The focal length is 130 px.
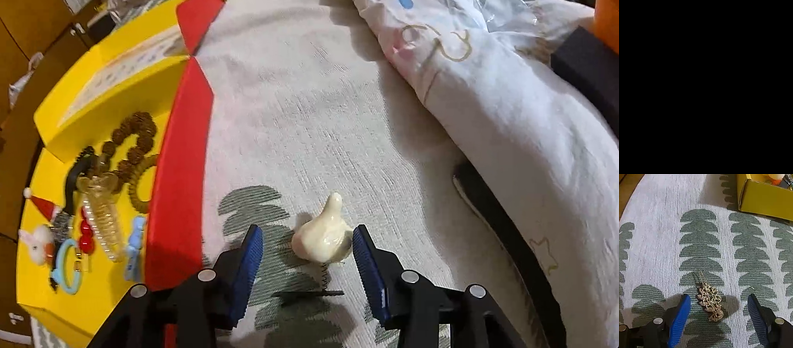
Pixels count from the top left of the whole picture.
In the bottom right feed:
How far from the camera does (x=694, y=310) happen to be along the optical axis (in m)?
0.125

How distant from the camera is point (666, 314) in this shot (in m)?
0.087

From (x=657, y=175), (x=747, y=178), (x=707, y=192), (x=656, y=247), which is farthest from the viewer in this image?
(x=657, y=175)

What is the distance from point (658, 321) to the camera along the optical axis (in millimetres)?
76

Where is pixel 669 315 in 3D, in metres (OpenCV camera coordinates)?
(-0.027, 0.039, 0.085)

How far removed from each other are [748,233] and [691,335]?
13.9 cm

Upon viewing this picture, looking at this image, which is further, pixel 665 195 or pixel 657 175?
pixel 657 175

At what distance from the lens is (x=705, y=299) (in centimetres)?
12.8

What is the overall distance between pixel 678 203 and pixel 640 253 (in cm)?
8.9

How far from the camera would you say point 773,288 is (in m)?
0.141

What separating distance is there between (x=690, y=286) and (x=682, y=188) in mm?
150

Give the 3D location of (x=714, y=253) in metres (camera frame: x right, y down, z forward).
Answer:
(0.010, -0.008, 0.149)

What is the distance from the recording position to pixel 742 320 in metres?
0.123

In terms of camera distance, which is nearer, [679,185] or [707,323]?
[707,323]

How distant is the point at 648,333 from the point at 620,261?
13.6 cm

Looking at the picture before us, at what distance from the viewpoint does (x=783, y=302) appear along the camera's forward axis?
0.444 feet

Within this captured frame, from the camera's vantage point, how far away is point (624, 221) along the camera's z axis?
188 mm
